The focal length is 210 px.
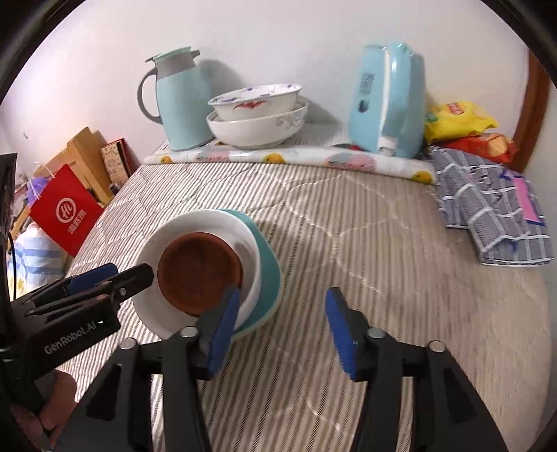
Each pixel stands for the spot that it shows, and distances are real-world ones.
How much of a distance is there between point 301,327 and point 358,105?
34.8cm

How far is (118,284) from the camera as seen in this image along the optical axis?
0.109 meters

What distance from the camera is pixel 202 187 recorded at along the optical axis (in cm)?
33.9

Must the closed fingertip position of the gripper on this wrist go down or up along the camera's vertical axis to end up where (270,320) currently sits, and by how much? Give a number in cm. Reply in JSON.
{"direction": "down", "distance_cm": 4.6}

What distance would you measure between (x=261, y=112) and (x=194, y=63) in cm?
23.3

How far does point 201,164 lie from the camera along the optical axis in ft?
1.267

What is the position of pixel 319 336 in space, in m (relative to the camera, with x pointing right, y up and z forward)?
(0.034, -0.094, 0.187)

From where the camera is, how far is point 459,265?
0.206m

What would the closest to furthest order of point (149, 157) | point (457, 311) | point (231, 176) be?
1. point (457, 311)
2. point (231, 176)
3. point (149, 157)

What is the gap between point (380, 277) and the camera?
21.5cm

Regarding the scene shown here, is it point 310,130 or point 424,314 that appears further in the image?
point 310,130

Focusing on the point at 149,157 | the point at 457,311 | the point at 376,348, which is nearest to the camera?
the point at 376,348

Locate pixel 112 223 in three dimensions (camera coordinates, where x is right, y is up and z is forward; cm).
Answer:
(-33.8, 2.7, 32.5)

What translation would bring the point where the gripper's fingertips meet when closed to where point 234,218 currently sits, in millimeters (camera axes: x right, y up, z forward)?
(-44, 53, 55)

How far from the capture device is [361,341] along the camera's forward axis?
0.223ft

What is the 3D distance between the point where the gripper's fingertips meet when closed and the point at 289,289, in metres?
0.093

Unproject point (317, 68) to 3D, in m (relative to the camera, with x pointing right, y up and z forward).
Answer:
(0.074, 0.361, 0.351)

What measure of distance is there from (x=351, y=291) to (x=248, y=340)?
116 mm

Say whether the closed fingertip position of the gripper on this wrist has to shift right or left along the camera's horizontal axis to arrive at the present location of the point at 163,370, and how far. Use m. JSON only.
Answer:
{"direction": "left", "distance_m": 0.041}

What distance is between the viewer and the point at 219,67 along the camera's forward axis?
37.3 centimetres

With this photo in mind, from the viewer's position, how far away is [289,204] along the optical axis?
29.3cm

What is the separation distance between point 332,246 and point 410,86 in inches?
9.43

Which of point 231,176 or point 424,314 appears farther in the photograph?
point 231,176

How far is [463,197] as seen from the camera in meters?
0.206

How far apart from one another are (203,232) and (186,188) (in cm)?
20.8

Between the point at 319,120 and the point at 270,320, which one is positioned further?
the point at 319,120

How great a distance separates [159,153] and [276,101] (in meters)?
0.311
